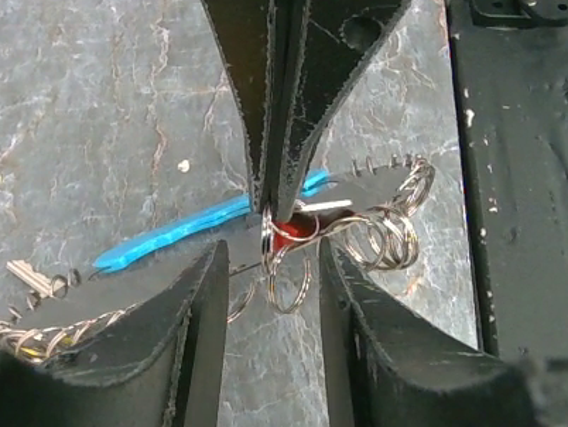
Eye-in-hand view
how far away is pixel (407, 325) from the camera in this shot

roughly 3.7 inches

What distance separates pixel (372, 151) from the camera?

roughly 11.9 inches

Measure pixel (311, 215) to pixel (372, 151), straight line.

roughly 5.4 inches

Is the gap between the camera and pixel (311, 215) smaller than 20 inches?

yep

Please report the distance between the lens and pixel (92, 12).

roughly 14.1 inches

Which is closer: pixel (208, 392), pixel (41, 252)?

pixel (208, 392)

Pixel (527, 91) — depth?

roughly 12.5 inches

